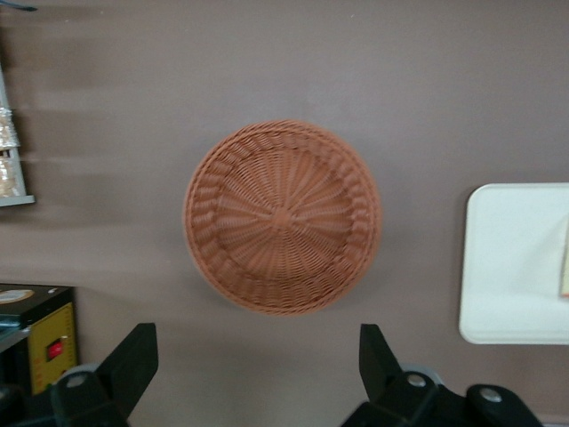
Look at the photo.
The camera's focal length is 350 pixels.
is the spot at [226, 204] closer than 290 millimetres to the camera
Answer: No
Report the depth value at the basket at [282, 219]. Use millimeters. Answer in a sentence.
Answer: Its depth is about 552 millimetres.
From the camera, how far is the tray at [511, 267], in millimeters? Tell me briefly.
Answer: Estimated at 558 millimetres.
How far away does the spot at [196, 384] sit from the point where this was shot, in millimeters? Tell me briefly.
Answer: Approximately 618 millimetres.
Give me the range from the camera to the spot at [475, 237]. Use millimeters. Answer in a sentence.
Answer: It's 553 millimetres away.
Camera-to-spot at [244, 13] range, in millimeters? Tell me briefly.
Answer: 521 millimetres from the camera.
